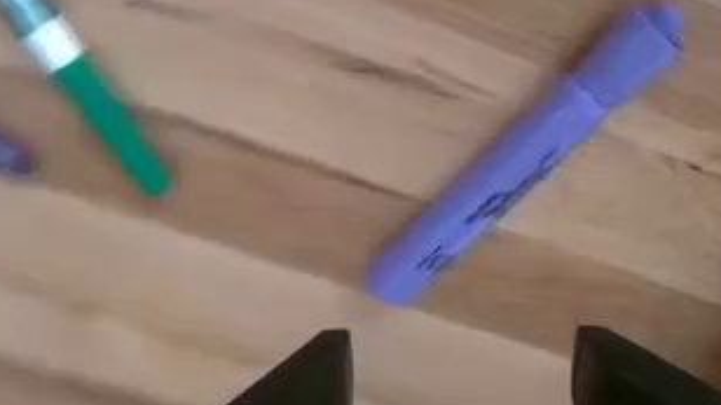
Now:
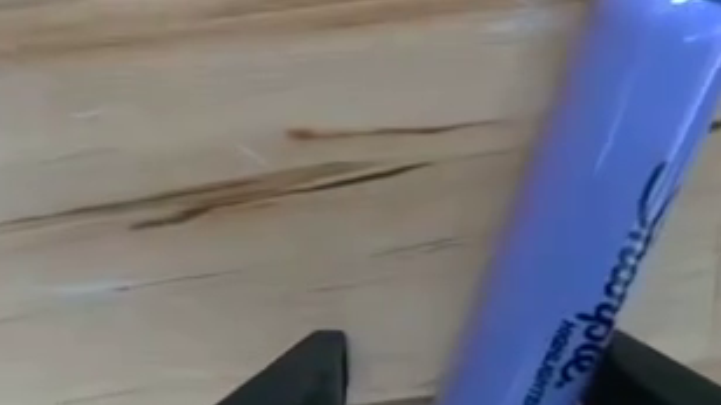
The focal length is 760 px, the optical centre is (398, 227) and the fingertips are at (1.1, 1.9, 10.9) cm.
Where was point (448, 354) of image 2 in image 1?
[439, 184]
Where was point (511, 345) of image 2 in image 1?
[467, 187]
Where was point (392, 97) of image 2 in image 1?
[464, 66]
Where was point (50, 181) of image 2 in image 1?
[312, 28]
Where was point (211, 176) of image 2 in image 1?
[376, 60]
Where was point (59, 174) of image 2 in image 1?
[317, 28]
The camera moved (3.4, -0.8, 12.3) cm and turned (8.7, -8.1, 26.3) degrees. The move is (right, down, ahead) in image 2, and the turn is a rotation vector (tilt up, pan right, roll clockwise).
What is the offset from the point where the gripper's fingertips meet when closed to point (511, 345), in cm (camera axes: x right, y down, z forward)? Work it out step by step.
Same point in image 1: (467, 187)
Lens distortion: small
Corrected for the turn = (467, 187) rotated by (-8.7, 8.1, -26.3) degrees = (575, 247)
Parallax in y = 247 - 345 = -98 px
Pixels from centre = 247 - 227 = 20 px
Depth = (focal length × move down - pixels from centre × move ahead) / parallax = (760 × (-0.8) - 20 × 12.3) / (-98) = (-608 - 246) / (-98) = -854 / (-98) = 8.7 cm
Right of the camera = (x - centre x) × depth / focal length = (511 - 398) × 8.7 / 760 = 1.3 cm
Down from the camera = (y - centre y) × depth / focal length = (345 - 227) × 8.7 / 760 = 1.4 cm
Offset = (right, down, depth) - fingertips = (1.3, 1.4, 8.7) - (1.1, 1.9, 10.9) = (0.2, -0.5, -2.2) cm
Between the fingers? maybe
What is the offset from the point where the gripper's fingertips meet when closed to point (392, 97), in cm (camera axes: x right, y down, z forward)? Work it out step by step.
Same point in image 1: (464, 66)
Lens distortion: small
Corrected for the turn = (464, 66) rotated by (-8.7, 8.1, -26.3) degrees = (515, 142)
Parallax in x = 515 - 392 = 123 px
Pixels from centre = 515 - 398 = 117 px
Depth = (focal length × move right - pixels from centre × move ahead) / parallax = (760 × 3.4 - 117 × 12.3) / 123 = (2584 - 1439.1) / 123 = 1144.9 / 123 = 9.3 cm
Right of the camera = (x - centre x) × depth / focal length = (392 - 398) × 9.3 / 760 = -0.1 cm
Down from the camera = (y - centre y) × depth / focal length = (97 - 227) × 9.3 / 760 = -1.6 cm
Offset = (right, down, depth) - fingertips = (-0.1, -1.6, 9.3) - (1.1, 1.9, 10.9) = (-1.2, -3.5, -1.6) cm
Between the fingers? no
